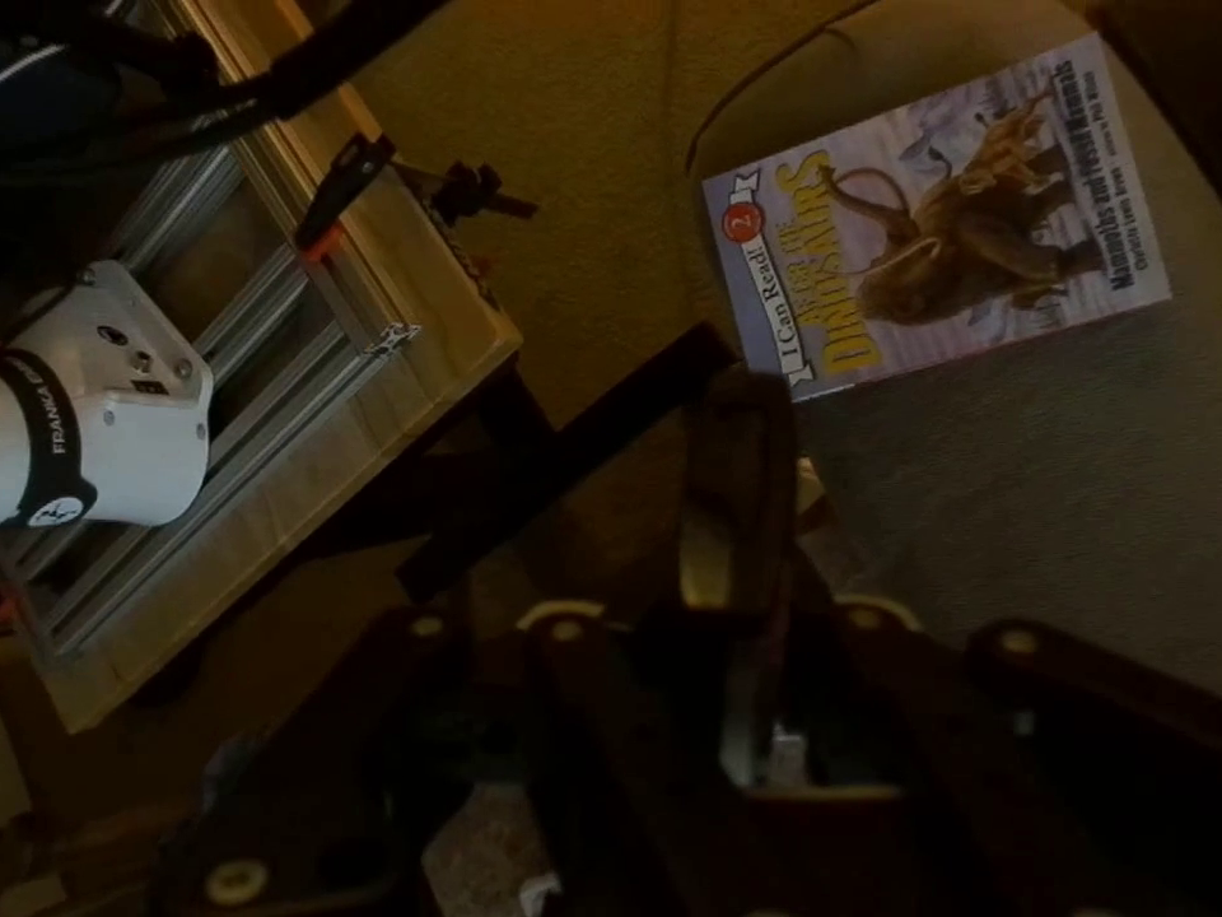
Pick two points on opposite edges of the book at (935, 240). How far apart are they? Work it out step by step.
Real span: about 15.3 cm
Edges: (899, 108), (967, 354)
Span in pixels = sqrt((967 - 899)^2 + (354 - 108)^2) = 255 px
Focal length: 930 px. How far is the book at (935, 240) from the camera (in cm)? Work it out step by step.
Distance from the camera = focal length * real span / span in pixels = 930 * 15.3 / 255 = 55.8 cm
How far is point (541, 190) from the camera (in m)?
1.41
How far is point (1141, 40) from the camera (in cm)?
67.5
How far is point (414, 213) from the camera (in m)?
0.69
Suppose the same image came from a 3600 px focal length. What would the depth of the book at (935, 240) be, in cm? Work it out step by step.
Distance from the camera = focal length * real span / span in pixels = 3600 * 15.3 / 255 = 216.0 cm
